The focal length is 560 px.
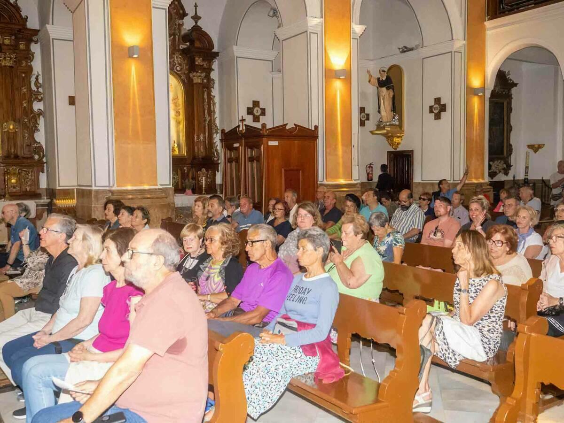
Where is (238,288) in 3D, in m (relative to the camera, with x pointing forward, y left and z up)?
(3.98, 0.31, -0.55)

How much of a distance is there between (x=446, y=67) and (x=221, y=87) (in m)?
5.32

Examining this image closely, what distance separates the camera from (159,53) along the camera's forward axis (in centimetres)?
866

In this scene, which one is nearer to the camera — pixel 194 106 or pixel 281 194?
pixel 281 194

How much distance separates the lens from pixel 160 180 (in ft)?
28.5

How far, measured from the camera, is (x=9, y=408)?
3.78 m

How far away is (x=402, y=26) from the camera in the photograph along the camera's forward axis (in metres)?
14.1

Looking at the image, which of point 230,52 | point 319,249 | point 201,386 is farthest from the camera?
point 230,52

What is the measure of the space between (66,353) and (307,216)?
2.59m

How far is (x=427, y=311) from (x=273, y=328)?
4.61 feet

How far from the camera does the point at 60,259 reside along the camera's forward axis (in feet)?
13.0

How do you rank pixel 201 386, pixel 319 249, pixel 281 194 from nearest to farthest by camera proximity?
1. pixel 201 386
2. pixel 319 249
3. pixel 281 194

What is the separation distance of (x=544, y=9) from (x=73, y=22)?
9119 millimetres

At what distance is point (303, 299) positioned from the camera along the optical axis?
3357 mm

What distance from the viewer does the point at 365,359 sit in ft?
15.1

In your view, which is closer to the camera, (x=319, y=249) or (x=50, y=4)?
(x=319, y=249)

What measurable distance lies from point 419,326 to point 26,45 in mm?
10979

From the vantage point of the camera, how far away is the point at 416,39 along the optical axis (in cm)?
1372

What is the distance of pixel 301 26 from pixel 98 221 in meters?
4.99

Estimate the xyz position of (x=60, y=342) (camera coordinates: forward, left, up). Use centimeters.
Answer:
(342, 136, -81)

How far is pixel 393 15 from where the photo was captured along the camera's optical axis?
14.3 meters

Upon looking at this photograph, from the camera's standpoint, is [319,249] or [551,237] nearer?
[319,249]

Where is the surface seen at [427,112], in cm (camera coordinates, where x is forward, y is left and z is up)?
(1314, -344, 233)
